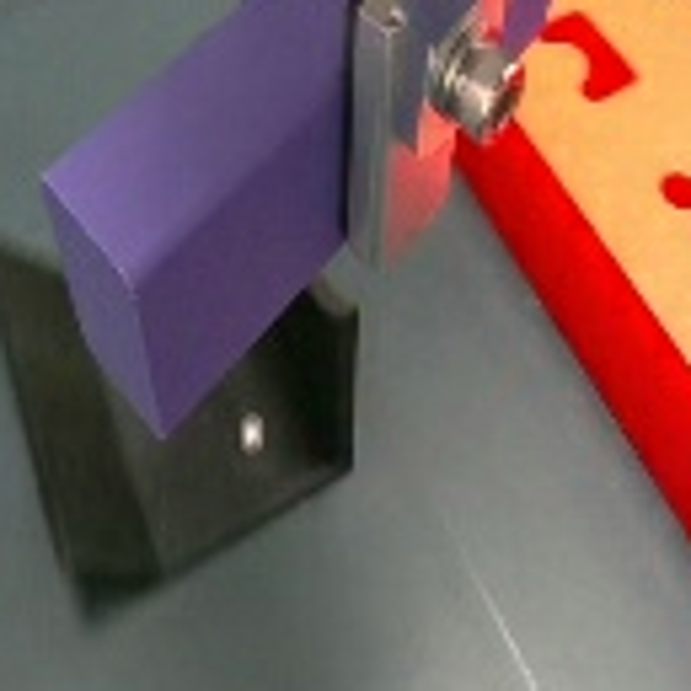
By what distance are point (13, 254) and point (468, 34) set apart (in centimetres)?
25.4

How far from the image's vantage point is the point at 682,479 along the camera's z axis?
304mm

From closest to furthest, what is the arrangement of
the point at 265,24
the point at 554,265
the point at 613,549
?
the point at 265,24 < the point at 613,549 < the point at 554,265

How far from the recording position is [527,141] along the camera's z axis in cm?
33.3

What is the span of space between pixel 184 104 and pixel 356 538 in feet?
0.641

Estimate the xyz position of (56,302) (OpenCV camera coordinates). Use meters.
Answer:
(-0.117, -0.013, 0.332)

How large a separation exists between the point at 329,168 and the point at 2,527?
0.708ft

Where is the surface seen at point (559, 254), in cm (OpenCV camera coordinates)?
(8.4, -2.7, 33.4)

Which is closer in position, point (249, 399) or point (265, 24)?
point (265, 24)

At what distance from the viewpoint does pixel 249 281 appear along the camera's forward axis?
5.50 inches

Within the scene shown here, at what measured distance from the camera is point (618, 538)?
0.309 meters

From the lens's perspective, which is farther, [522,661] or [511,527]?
[511,527]

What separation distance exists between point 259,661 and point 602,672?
0.115 meters

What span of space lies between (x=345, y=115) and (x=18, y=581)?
0.706ft

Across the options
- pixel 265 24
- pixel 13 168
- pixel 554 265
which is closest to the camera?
pixel 265 24

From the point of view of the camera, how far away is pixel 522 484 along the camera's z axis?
318mm

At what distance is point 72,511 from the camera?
0.273m

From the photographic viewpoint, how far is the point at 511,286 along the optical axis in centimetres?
36.1

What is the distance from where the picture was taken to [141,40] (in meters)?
0.432

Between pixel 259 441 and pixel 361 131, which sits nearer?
pixel 361 131

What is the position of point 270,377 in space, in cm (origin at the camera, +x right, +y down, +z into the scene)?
(-3.0, 0.9, 32.9)

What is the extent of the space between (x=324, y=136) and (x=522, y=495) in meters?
0.202

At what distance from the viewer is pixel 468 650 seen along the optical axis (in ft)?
0.947
